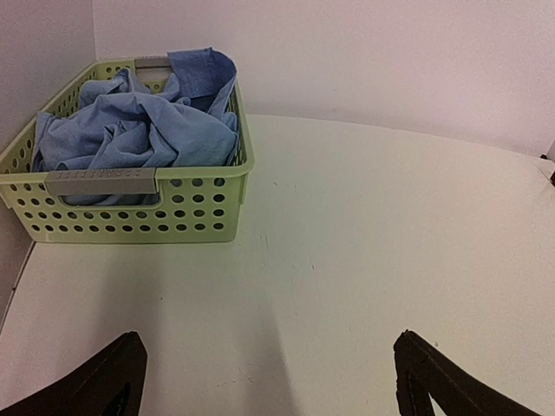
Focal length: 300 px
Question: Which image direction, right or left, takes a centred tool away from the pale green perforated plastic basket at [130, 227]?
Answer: right

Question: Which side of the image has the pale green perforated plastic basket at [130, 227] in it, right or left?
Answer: left

